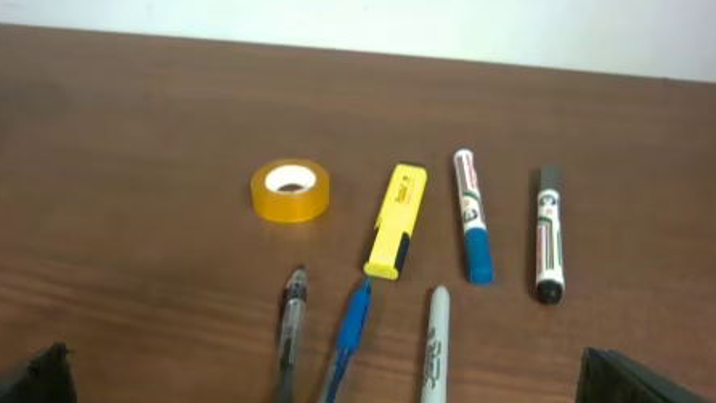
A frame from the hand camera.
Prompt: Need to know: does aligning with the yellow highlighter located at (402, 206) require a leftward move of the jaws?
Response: Nope.

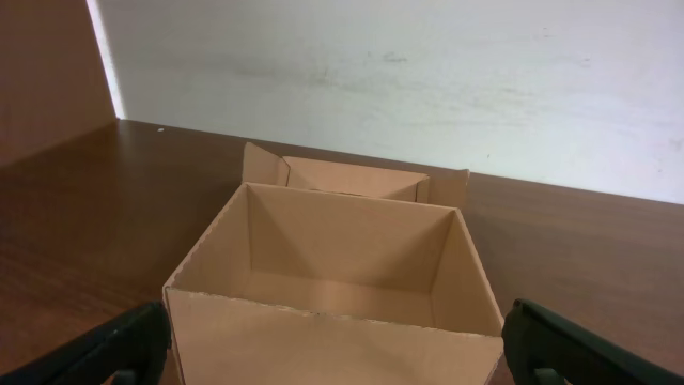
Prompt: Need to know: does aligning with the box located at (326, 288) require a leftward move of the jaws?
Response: Yep.

